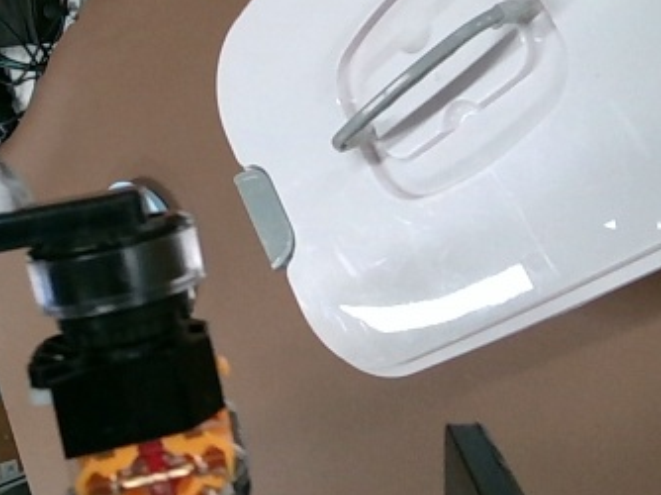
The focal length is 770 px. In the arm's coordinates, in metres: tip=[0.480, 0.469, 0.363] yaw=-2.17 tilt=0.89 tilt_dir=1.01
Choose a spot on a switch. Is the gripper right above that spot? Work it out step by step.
Switch: pixel (139, 404)
Going straight down, the gripper lands at: (219, 440)
Offset right in the image ≈ -0.005 m
Offset up in the image ≈ 0.011 m
Image right, in the arm's axes = (cos(yaw), sin(yaw)) = (cos(-2.17), sin(-2.17)) = (-0.564, -0.826)
Image up, in the arm's axes = (-sin(yaw), cos(yaw)) = (0.826, -0.564)
Move = offset right × image right + offset up × image up = -0.005 × (-0.564, -0.826) + 0.011 × (0.826, -0.564) = (0.012, -0.002) m
New position = tip + move = (0.480, 0.469) + (0.012, -0.002) = (0.492, 0.467) m
Distance to move = √(0.012² + (-0.002)²) = 0.012 m
Lined up (within 0.02 m)? 0.012 < 0.02, so yes
